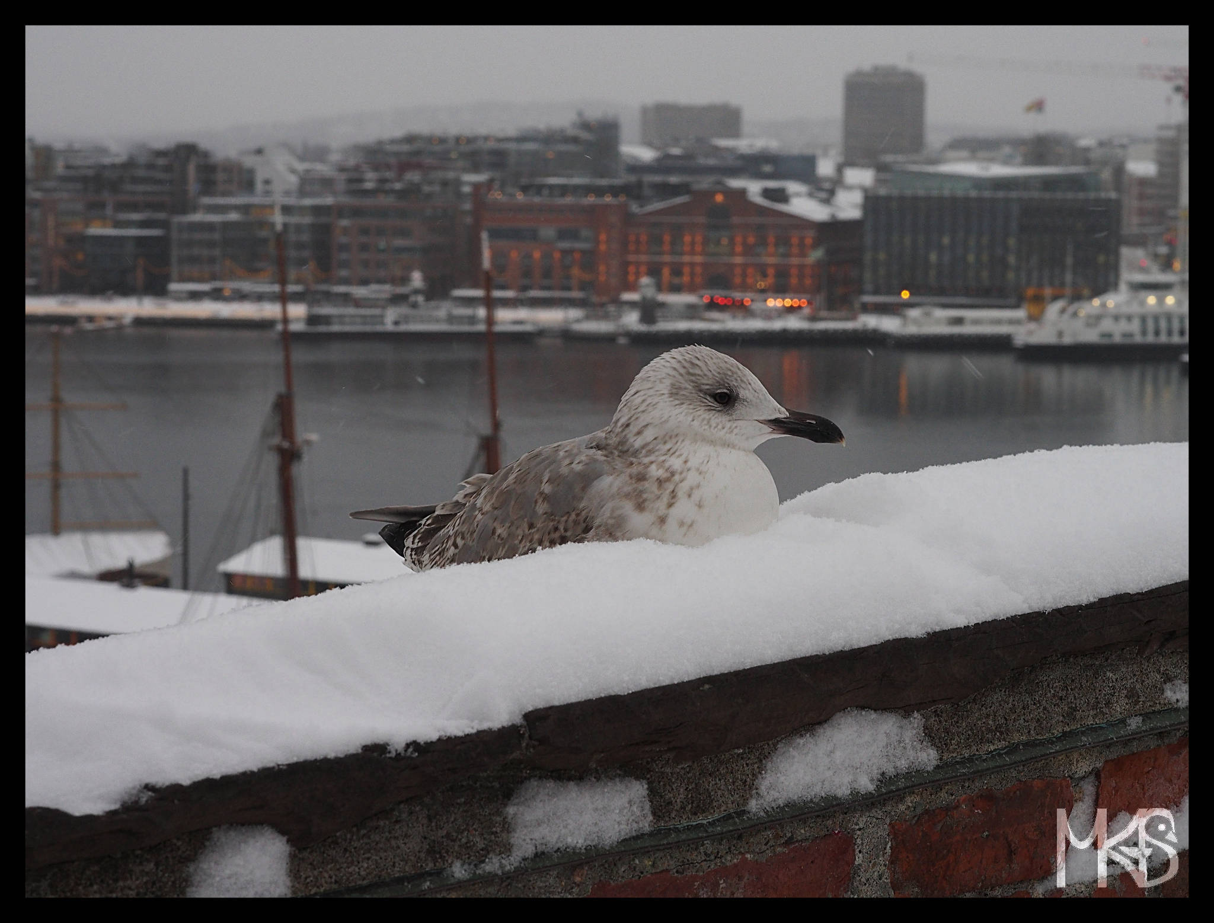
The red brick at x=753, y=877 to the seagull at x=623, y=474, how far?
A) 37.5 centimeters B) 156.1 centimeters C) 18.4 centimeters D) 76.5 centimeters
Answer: A) 37.5 centimeters
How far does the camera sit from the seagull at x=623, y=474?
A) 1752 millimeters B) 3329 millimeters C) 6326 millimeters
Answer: A) 1752 millimeters
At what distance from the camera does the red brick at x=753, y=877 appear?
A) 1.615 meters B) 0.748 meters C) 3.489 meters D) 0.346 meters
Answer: A) 1.615 meters
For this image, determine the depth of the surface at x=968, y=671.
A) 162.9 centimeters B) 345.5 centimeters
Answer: A) 162.9 centimeters
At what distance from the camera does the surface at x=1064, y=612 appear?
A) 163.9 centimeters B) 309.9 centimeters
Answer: A) 163.9 centimeters
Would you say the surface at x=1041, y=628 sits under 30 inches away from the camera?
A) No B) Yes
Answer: A) No
